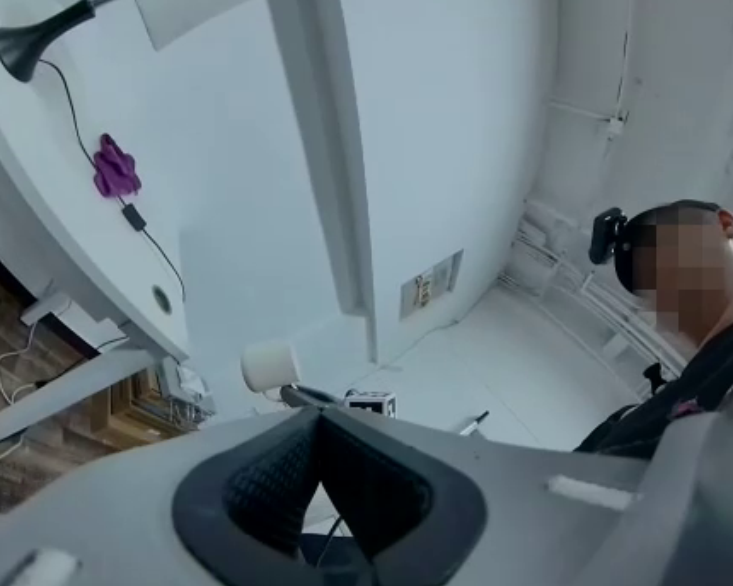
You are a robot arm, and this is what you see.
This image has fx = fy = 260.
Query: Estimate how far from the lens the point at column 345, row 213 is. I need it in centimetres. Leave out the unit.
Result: 113.1
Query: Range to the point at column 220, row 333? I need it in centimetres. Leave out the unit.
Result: 112.7
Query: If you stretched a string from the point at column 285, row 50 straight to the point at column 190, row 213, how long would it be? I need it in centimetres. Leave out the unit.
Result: 63.2
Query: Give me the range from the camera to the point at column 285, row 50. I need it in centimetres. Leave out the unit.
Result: 59.0
